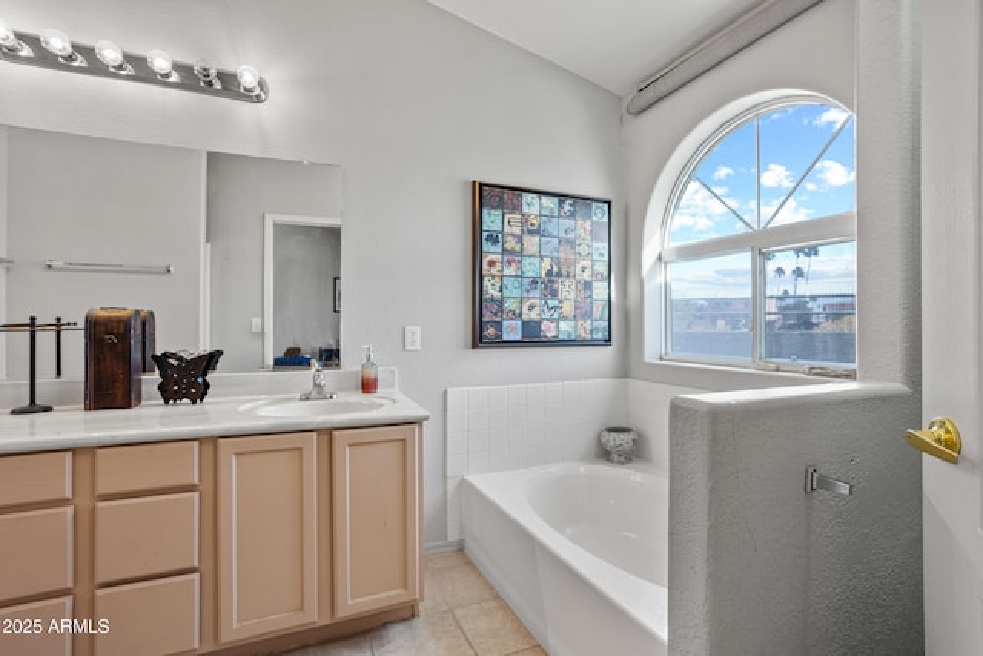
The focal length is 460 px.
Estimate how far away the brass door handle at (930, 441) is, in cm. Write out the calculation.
Endpoints: (906, 439), (962, 439)
Physical span ≈ 10.2 cm
Span in pixels = 962 - 906 = 56 px
Distance = focal length · physical span / span in pixels = 460 · 10.2 / 56 = 83.8 cm
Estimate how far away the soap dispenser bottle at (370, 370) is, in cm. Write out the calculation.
Endpoints: (370, 345), (370, 394)
Physical span ≈ 22.8 cm
Span in pixels = 394 - 345 = 49 px
Distance = focal length · physical span / span in pixels = 460 · 22.8 / 49 = 214.0 cm
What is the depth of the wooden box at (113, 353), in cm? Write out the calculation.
Endpoints: (113, 307), (113, 409)
Physical span ≈ 38.1 cm
Span in pixels = 409 - 307 = 102 px
Distance = focal length · physical span / span in pixels = 460 · 38.1 / 102 = 171.8 cm
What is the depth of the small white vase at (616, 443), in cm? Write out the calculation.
Endpoints: (598, 439), (638, 439)
Physical span ≈ 23.2 cm
Span in pixels = 638 - 598 = 40 px
Distance = focal length · physical span / span in pixels = 460 · 23.2 / 40 = 266.8 cm
